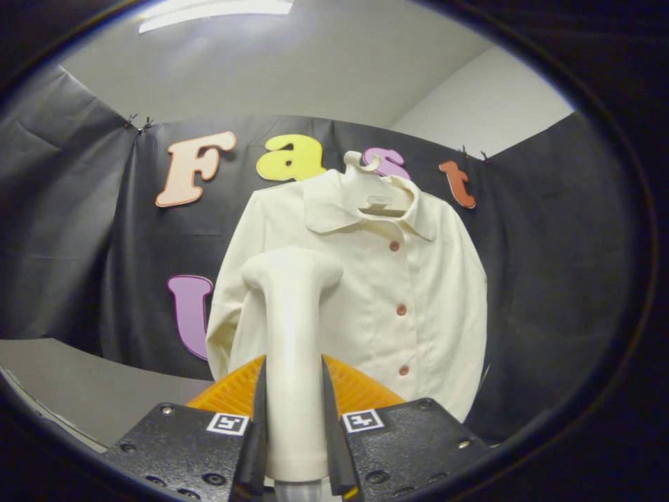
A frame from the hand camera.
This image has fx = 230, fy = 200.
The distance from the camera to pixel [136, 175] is 53 centimetres.
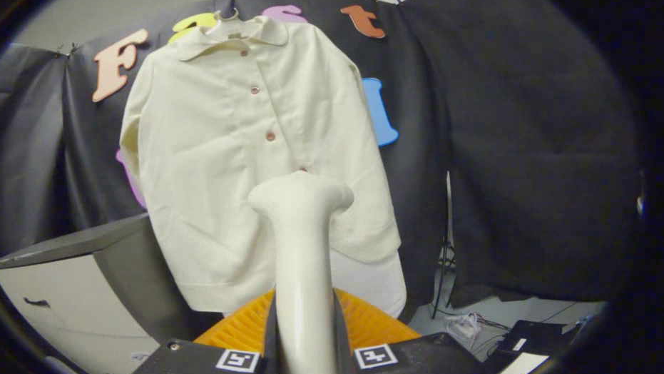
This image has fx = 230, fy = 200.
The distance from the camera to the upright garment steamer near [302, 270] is 12 centimetres.
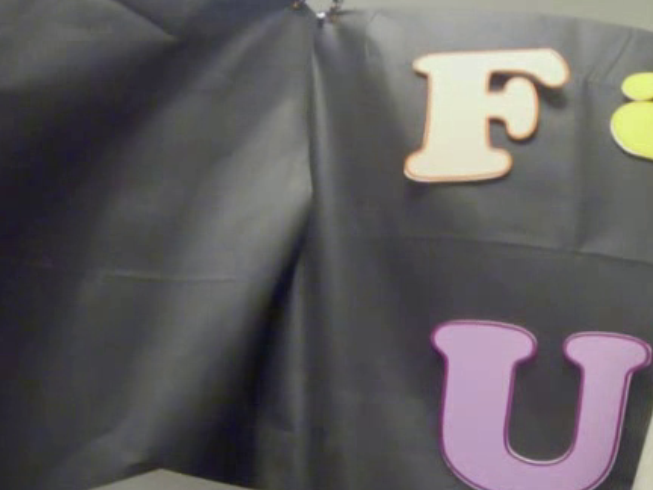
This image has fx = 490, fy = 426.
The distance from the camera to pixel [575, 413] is 60 centimetres.
